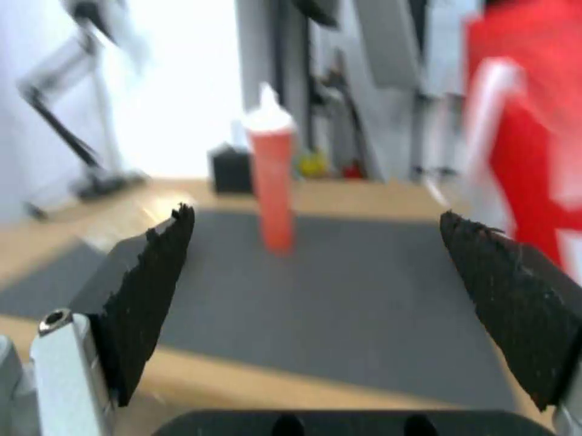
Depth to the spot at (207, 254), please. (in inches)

23.1 inches.

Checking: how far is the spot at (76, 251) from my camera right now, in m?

0.642 meters.

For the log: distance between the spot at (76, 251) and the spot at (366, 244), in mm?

623 millimeters.

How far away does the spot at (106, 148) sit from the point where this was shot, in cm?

110.1 centimeters.

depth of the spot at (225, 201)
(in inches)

32.0 inches.

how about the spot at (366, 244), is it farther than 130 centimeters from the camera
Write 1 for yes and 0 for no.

0

